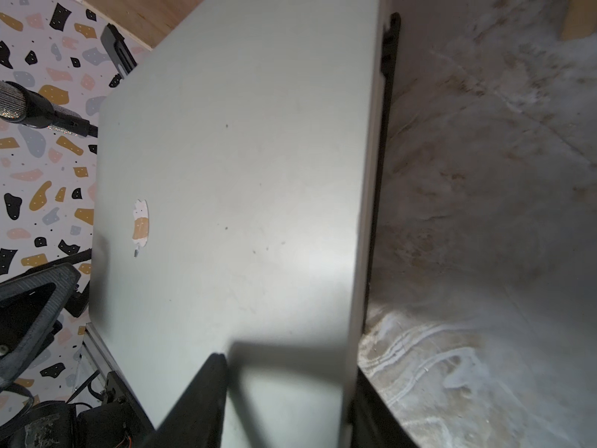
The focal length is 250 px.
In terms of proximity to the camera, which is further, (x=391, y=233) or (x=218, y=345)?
(x=391, y=233)

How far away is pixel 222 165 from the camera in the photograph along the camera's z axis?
10.3 centimetres

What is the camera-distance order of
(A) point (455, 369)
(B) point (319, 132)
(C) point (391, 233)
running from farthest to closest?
(C) point (391, 233), (A) point (455, 369), (B) point (319, 132)

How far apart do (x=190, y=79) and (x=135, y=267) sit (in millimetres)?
118

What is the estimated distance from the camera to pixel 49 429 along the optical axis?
0.31m

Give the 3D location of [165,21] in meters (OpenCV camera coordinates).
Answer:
(-0.170, -0.240, 0.306)

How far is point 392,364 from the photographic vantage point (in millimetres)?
198

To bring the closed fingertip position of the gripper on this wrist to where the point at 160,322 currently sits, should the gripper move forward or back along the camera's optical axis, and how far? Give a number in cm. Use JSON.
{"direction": "forward", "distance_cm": 3.8}

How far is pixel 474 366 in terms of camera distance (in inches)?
6.75

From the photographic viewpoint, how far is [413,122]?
8.54 inches

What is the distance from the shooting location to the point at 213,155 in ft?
0.35

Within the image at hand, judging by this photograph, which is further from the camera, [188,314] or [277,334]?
[188,314]

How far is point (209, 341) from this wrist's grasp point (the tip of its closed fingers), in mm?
33

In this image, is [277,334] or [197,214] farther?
[197,214]

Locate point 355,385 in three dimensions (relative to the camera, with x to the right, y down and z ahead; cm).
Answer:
(1.6, 4.4, 7.5)

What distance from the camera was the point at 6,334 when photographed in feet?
0.53

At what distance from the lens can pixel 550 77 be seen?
6.79 inches

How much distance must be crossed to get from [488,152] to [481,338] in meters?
0.12

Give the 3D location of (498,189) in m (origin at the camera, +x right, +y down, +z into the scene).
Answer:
(0.133, -0.022, 0.179)

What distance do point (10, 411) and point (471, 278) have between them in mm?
878

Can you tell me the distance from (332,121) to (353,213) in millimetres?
25

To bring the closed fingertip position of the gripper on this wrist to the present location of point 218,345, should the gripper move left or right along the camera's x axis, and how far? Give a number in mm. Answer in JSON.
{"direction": "left", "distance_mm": 26}

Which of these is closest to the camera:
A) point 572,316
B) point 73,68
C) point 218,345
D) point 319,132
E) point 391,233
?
point 319,132

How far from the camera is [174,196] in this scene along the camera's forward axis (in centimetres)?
13.0

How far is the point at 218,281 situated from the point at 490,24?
0.830ft

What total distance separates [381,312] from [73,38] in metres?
0.81

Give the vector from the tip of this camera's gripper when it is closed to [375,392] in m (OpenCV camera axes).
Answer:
(0.028, -0.005, -0.021)
